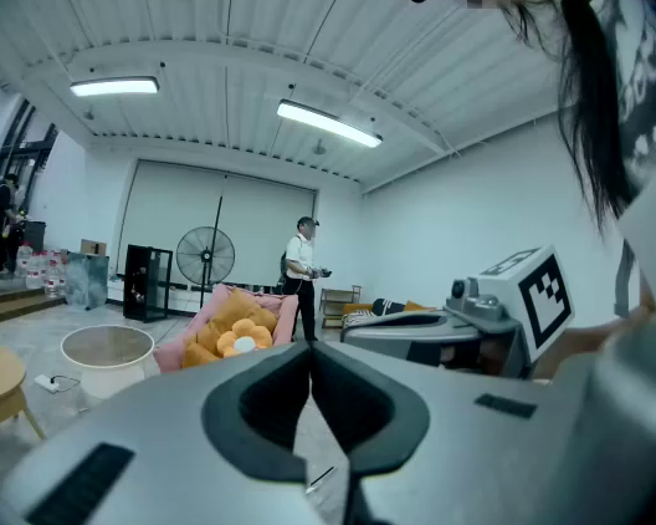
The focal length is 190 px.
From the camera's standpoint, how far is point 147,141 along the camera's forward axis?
193.4 centimetres

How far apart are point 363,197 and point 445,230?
6.668 feet

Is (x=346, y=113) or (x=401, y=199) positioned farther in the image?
(x=401, y=199)

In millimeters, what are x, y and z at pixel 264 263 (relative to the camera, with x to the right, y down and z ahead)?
(-1138, 18, 3204)

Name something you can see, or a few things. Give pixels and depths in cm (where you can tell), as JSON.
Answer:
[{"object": "round white storage bin", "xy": [106, 355]}, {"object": "flower pillow", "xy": [242, 339], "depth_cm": 94.1}]

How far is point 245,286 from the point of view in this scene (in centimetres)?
309.2

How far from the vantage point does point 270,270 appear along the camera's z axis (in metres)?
3.255

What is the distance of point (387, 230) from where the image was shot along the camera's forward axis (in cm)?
315.2

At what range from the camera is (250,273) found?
10.191ft

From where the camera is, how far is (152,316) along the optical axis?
1.921 m

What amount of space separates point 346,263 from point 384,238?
874 mm

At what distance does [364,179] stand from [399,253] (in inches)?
67.02

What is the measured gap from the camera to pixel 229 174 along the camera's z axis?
2.869m

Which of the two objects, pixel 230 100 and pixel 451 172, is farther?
pixel 451 172

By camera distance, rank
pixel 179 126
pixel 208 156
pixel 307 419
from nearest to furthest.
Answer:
pixel 307 419 → pixel 179 126 → pixel 208 156

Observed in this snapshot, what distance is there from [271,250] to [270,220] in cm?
55.0

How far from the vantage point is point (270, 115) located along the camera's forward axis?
6.160 feet

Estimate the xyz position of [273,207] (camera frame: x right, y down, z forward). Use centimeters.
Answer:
(-98.9, -102.3, 325.3)
